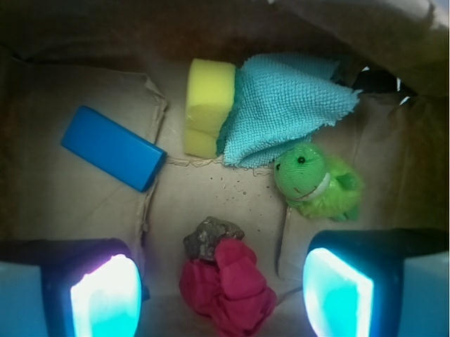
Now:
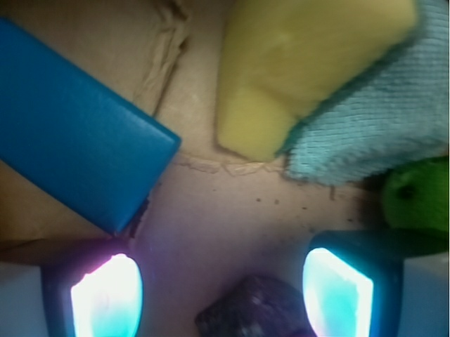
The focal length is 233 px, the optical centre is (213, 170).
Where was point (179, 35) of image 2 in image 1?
[163, 105]
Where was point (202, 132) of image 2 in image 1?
[179, 147]
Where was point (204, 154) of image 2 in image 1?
[181, 158]
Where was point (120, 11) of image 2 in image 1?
[136, 95]
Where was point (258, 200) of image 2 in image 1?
[211, 178]
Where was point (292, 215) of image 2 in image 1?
[231, 185]
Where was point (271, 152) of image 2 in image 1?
[213, 153]
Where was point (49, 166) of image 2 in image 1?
[115, 167]
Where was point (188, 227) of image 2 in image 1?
[176, 193]
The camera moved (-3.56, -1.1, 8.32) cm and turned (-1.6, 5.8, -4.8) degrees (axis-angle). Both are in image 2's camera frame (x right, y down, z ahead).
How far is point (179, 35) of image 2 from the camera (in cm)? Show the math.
In image 1: (163, 105)
Lens distortion: small
Without the rotation = (163, 105) rotated by (1.6, -5.8, 4.8) degrees = (143, 91)
Shift in y = 91 - 35 = 56 px
Pixels from centre = 91 - 170 = -79 px
Depth = (focal length * move down - pixels from centre * move ahead) / shift = (233 * (-1.1) - (-79) * 8.32) / 56 = (-256.3 - (-657.28)) / 56 = 400.98 / 56 = 7.2 cm
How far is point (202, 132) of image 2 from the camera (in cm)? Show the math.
In image 1: (179, 147)
Lens distortion: small
Without the rotation = (179, 147) rotated by (1.6, -5.8, 4.8) degrees = (157, 136)
Shift in x = 157 - 202 = -45 px
Pixels from centre = 157 - 213 = -56 px
Depth = (focal length * move right - pixels from centre * move ahead) / shift = (233 * (-3.56) - (-56) * 8.32) / (-45) = (-829.48 - (-465.92)) / (-45) = -363.56 / (-45) = 8.1 cm
